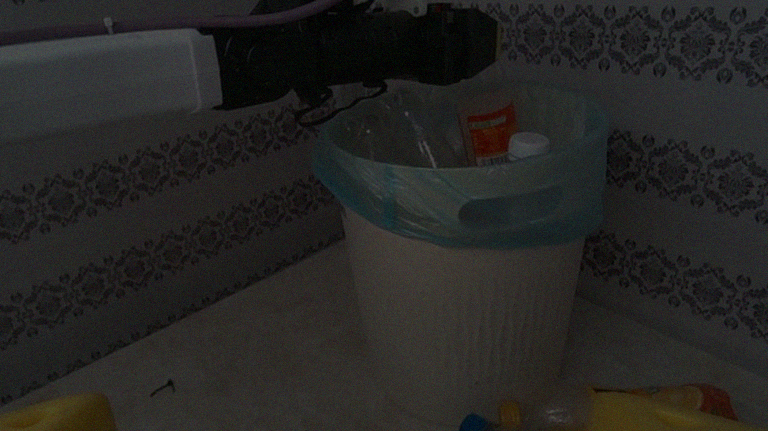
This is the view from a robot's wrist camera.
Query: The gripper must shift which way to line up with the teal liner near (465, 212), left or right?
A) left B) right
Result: B
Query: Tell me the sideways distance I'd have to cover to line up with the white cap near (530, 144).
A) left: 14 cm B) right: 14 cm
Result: B
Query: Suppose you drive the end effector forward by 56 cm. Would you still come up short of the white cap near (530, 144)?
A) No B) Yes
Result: A
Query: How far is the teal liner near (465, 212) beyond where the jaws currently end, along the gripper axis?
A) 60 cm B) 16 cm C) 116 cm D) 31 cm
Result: D
